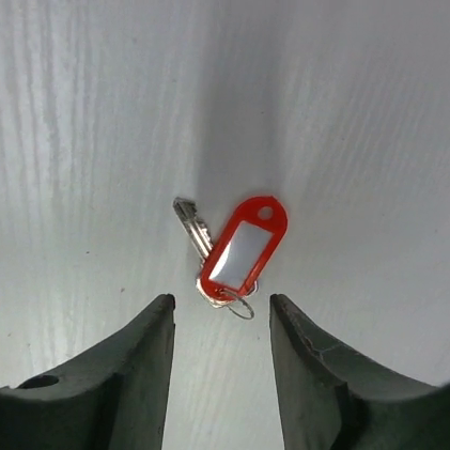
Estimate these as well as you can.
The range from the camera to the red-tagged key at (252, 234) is 164 millimeters.
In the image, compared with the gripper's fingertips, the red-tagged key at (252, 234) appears higher.
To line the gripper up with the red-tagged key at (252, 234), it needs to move 12 millimeters right.
